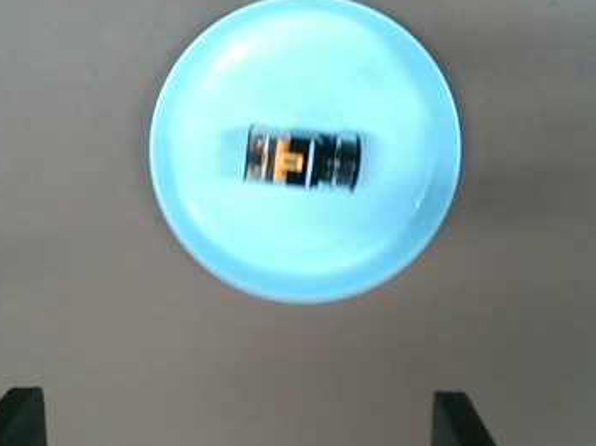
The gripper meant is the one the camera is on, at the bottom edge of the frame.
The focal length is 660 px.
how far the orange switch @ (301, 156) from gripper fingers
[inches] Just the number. 8.9
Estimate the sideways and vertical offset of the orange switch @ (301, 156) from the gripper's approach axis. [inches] right: 0.9, then up: 2.2
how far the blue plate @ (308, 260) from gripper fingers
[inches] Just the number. 10.1
